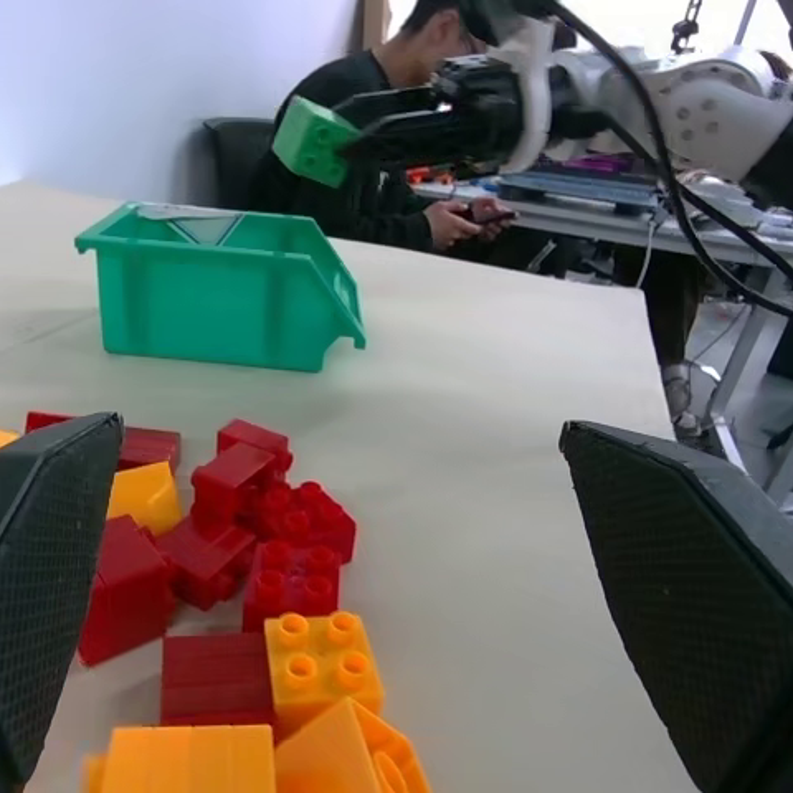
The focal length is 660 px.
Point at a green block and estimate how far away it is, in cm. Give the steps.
Position in the image: (309, 139)
Edge pixels: (302, 175), (330, 111)
Span in the image = √((330 - 302)² + (175 - 111)²) = 70 px
Real span ≈ 3.5 cm
Distance = focal length × real span / span in the image = 660 × 3.5 / 70 = 33.0 cm
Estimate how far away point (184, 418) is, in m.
0.357
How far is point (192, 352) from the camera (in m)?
0.424
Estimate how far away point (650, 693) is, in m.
0.078
